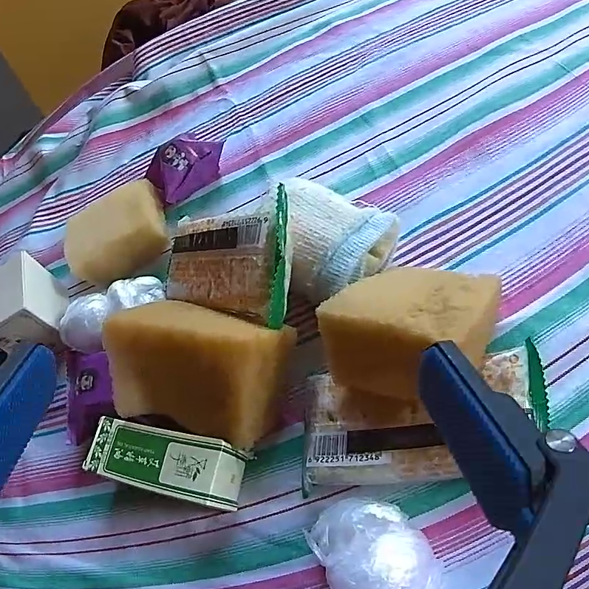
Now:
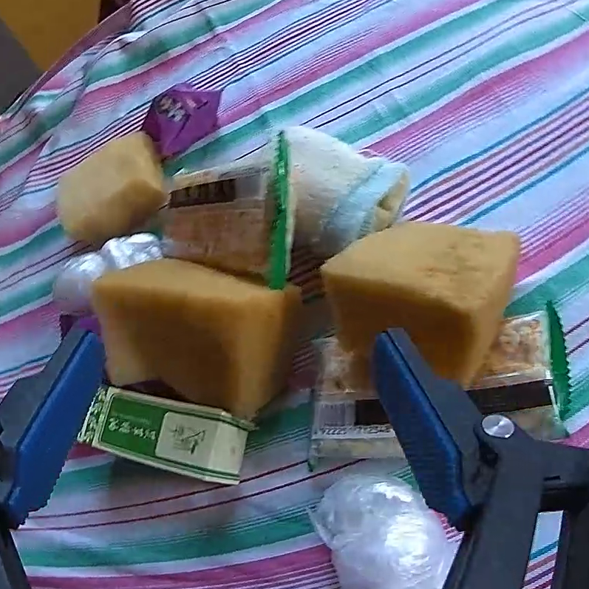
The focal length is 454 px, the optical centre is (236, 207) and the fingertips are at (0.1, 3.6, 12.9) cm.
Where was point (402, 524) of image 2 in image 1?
[391, 542]
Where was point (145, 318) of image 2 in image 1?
[150, 355]
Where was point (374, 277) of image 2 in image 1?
[365, 317]
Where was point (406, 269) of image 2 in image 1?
[394, 310]
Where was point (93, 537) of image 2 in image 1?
[94, 562]
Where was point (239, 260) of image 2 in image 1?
[239, 302]
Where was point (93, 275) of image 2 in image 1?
[100, 314]
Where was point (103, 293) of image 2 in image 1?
[111, 331]
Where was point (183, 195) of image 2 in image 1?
[187, 241]
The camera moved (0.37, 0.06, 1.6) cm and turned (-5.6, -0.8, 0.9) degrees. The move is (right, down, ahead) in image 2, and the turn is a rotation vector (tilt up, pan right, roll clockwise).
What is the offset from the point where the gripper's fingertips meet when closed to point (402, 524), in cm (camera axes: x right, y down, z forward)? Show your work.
Same point in image 1: (391, 542)
Lens distortion: too large to triangulate
Depth ≈ 11.2 cm
Right of the camera ≈ 5.3 cm
Down from the camera ≈ 10.1 cm
From the fingertips = (right, down, depth) - fingertips = (5.3, 10.1, 11.2) - (0.1, 3.6, 12.9) = (5.2, 6.5, -1.7) cm
Would the fingertips close on that exact spot? no
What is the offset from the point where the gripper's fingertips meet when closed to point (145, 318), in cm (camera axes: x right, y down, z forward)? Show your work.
Same point in image 1: (150, 355)
Lens distortion: too large to triangulate
Depth ≈ 17.9 cm
Right of the camera ≈ -3.7 cm
Down from the camera ≈ 4.5 cm
From the fingertips = (right, down, depth) - fingertips = (-3.7, 4.5, 17.9) - (0.1, 3.6, 12.9) = (-3.8, 0.9, 5.0) cm
Would the fingertips close on that exact spot? no
